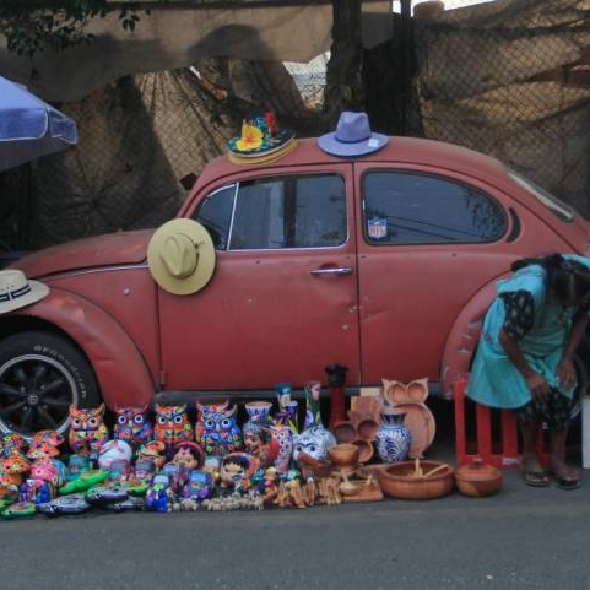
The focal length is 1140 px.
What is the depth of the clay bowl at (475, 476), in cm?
596.9
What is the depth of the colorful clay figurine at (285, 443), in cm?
633.2
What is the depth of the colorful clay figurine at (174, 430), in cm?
652.3
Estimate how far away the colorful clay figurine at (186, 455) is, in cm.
643.0
